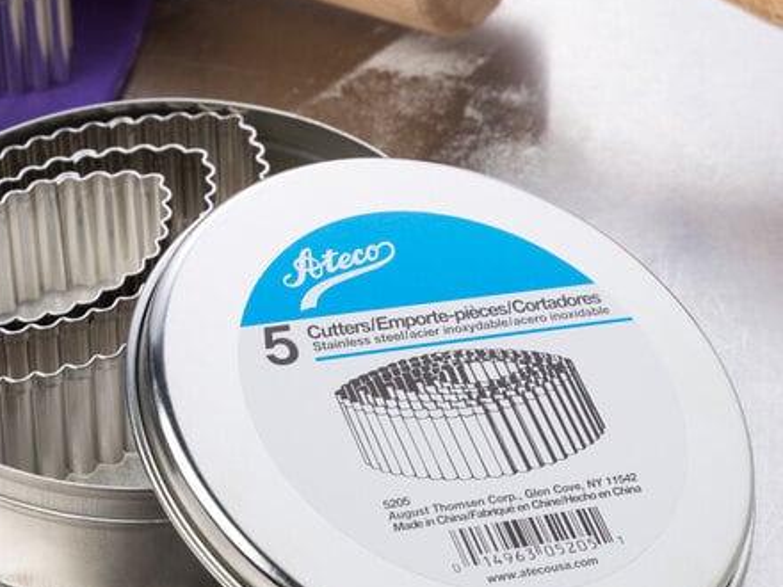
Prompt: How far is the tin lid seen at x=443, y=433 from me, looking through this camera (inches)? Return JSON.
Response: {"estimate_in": 17.2}

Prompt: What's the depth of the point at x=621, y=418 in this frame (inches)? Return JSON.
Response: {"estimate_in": 17.6}

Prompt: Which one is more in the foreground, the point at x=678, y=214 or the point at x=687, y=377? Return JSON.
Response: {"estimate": "point at x=687, y=377"}

